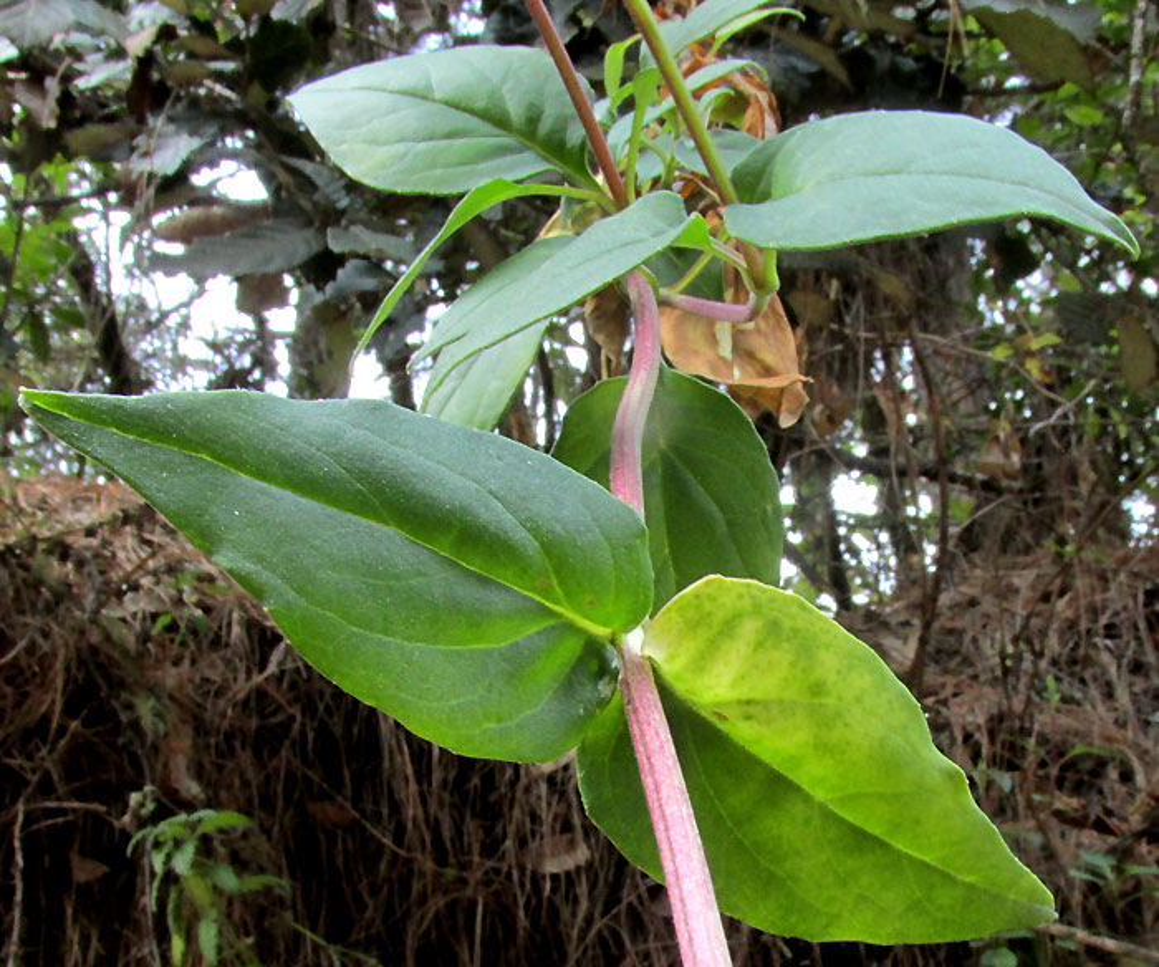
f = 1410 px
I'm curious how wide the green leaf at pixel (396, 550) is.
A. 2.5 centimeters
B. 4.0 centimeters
B
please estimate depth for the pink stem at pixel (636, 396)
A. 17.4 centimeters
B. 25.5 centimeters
B
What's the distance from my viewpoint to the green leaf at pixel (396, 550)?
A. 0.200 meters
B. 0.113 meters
A
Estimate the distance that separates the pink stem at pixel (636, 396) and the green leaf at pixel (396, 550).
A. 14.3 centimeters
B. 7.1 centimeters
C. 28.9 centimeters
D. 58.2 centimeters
B
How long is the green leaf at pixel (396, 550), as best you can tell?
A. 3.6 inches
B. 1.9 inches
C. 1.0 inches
A
